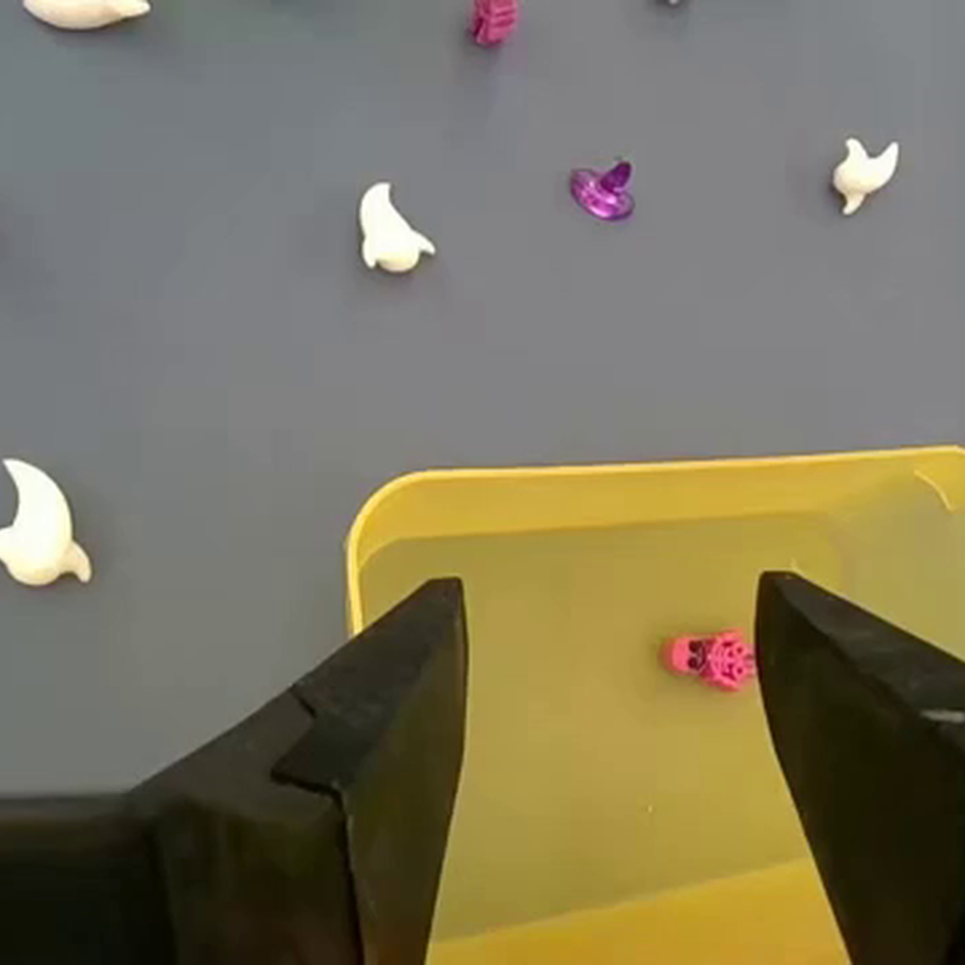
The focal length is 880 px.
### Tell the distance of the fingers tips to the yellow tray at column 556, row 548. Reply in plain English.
Distance from the fingertips to the yellow tray at column 556, row 548: 6.3 inches.

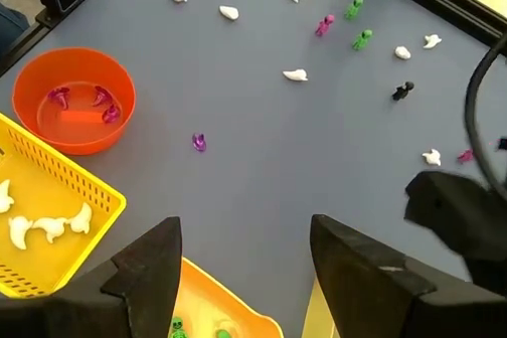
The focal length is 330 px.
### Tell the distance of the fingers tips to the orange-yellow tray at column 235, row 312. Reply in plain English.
Distance from the fingertips to the orange-yellow tray: 9.4 inches.

